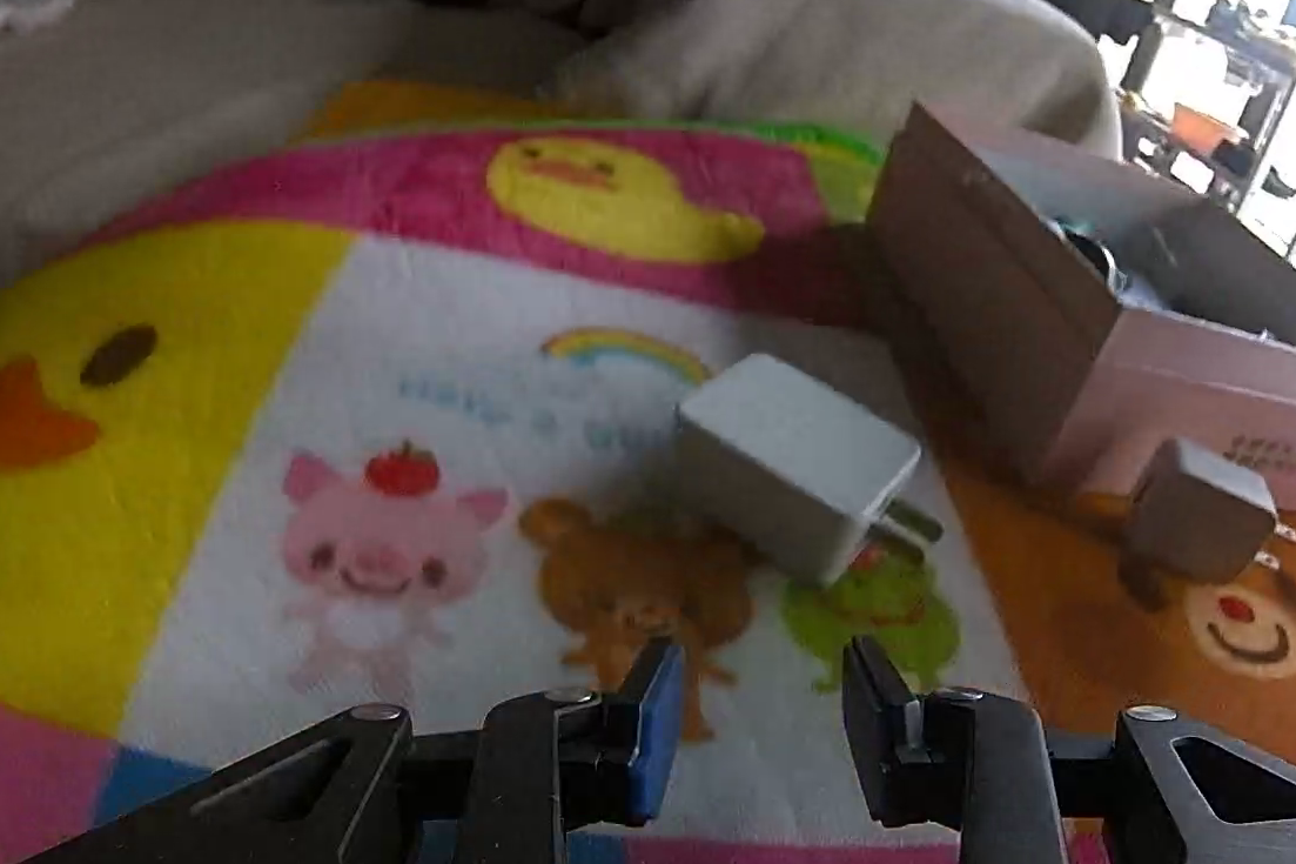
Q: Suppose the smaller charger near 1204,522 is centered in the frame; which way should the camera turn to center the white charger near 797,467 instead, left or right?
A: Left.
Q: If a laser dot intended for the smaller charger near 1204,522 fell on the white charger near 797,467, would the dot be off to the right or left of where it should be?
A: Left.
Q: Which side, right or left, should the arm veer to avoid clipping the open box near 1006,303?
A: Left.
